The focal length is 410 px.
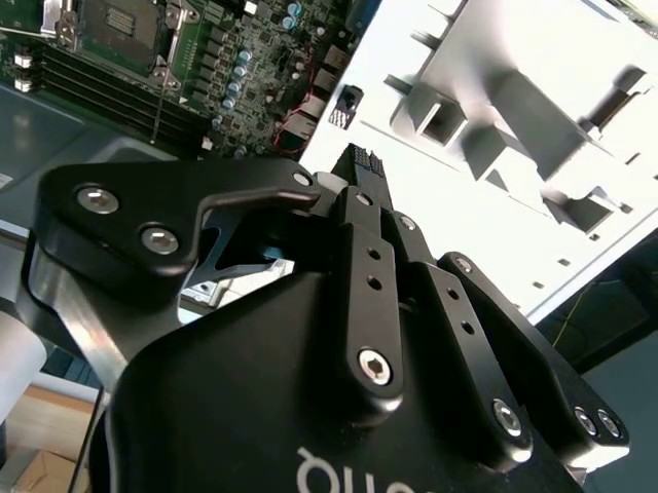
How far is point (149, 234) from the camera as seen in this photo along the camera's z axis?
7.5cm

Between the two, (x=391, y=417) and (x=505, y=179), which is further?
(x=505, y=179)

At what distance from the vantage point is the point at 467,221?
419mm

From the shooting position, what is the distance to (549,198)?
1.286 ft

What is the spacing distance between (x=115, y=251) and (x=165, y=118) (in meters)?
0.313

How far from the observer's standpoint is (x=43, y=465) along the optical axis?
1.060 m

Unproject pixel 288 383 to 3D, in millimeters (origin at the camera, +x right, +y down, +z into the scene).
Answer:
(-6, 23, 67)

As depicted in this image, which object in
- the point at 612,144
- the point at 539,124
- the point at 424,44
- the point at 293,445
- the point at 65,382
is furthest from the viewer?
the point at 65,382

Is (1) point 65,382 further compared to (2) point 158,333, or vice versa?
(1) point 65,382

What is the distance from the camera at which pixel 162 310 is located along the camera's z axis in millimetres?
78

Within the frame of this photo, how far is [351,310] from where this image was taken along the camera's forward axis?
0.255 feet

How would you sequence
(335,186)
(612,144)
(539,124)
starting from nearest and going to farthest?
(335,186), (539,124), (612,144)

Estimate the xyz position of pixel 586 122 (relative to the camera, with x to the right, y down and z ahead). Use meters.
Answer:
(0.219, -0.103, 0.339)

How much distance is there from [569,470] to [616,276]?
1.740 m

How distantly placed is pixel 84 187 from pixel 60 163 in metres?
0.275

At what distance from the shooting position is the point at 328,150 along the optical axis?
19.5cm

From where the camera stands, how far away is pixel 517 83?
312mm

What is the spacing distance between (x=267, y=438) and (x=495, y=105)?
1.125ft

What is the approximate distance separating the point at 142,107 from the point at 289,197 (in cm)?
29.0

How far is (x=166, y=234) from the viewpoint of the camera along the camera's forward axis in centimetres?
7.7

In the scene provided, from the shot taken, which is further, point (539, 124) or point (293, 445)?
point (539, 124)

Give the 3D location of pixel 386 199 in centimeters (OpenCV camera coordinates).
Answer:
(2.1, -1.6, 14.4)

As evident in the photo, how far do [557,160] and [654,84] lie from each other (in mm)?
167
